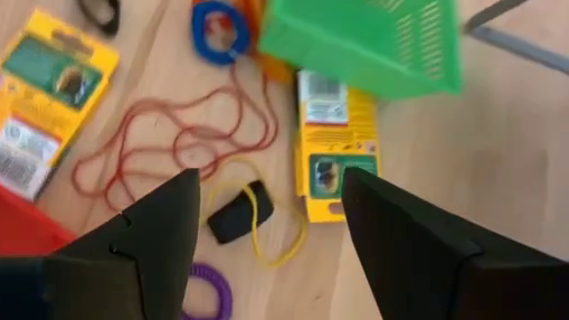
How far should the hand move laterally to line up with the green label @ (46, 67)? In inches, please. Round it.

Estimate: 6 in left.

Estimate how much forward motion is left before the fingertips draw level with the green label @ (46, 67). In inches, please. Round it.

Around 6 in to go.

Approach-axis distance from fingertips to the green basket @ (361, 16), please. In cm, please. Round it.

24 cm along the approach axis.

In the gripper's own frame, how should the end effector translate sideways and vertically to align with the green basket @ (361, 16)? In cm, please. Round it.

The gripper should go 10 cm right and 3 cm up.

